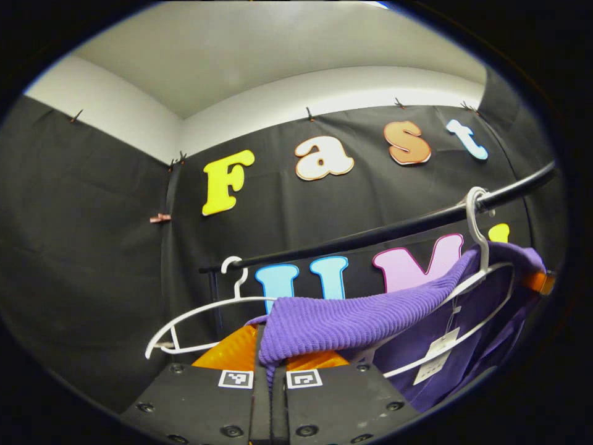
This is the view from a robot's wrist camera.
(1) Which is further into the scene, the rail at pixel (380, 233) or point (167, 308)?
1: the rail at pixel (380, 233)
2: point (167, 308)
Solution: 2
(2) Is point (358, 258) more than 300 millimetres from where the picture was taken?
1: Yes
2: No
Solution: 1
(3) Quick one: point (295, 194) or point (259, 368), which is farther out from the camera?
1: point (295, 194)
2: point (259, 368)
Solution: 1
